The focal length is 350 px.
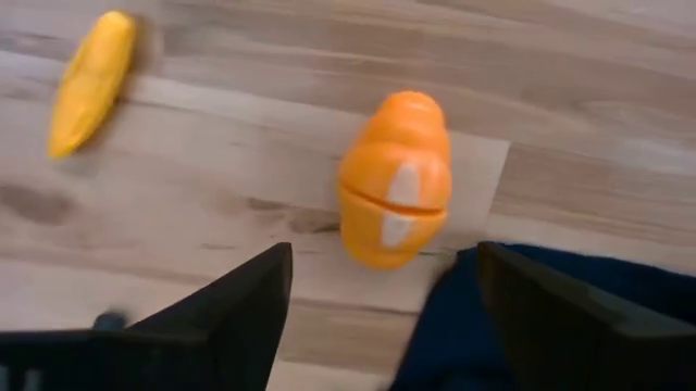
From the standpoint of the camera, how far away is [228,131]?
14.6 centimetres

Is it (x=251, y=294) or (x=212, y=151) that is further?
(x=212, y=151)

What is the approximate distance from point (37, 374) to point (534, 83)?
0.16 m

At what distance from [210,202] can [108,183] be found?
1.80 inches

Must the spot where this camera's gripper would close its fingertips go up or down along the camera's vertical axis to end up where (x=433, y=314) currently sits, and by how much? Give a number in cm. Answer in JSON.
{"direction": "down", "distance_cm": 4.0}

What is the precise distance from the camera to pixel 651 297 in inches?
6.26

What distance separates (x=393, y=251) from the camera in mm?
129

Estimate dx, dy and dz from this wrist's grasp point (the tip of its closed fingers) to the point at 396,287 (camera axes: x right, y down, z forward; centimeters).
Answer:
(0.9, 2.6, 6.1)

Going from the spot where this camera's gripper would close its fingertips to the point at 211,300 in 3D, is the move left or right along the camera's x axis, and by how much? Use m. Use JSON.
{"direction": "left", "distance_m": 0.039}

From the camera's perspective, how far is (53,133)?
13.7cm

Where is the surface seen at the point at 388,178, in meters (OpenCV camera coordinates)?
(0.012, -0.006, 0.121)

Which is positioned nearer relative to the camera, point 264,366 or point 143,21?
point 264,366

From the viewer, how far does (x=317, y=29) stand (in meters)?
0.13

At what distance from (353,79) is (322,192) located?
4.9 cm

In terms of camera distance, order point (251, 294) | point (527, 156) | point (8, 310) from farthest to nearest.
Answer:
point (8, 310)
point (527, 156)
point (251, 294)

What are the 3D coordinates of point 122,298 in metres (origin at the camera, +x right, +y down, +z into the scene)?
(-0.116, 0.051, 0.174)

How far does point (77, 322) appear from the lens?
179mm

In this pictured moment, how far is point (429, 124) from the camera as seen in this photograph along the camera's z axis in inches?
4.95

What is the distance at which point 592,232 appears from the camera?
15.9 centimetres

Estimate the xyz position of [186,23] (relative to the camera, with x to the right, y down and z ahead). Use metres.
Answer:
(-0.064, -0.066, 0.133)

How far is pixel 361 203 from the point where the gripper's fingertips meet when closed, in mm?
23

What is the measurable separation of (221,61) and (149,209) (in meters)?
0.07

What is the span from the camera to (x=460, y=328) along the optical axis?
6.75 inches

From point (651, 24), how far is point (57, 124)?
230mm

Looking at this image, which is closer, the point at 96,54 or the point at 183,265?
the point at 96,54

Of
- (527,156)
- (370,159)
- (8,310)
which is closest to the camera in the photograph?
(370,159)

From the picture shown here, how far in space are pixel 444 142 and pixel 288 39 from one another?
0.07 metres
